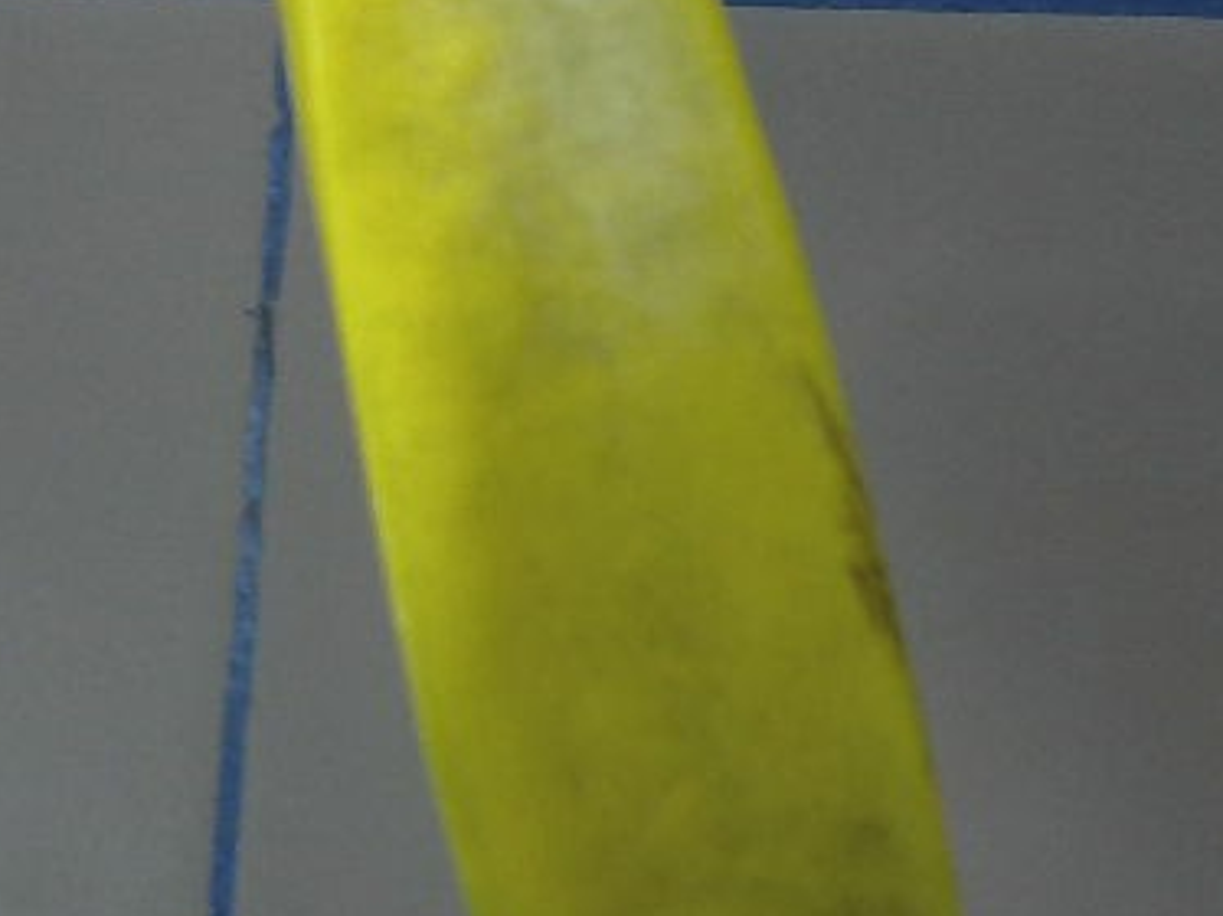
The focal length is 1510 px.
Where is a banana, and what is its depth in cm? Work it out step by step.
Location: (652, 655)
Opposite edges: (366, 446), (824, 338)
Span in the image = √((824 − 366)² + (446 − 338)²) = 471 px
Actual span ≈ 4.2 cm
Distance = focal length × actual span ÷ span in the image = 1510 × 4.2 ÷ 471 = 13.5 cm
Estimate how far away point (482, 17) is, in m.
0.134
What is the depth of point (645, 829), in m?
0.124
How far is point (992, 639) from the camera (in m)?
0.415
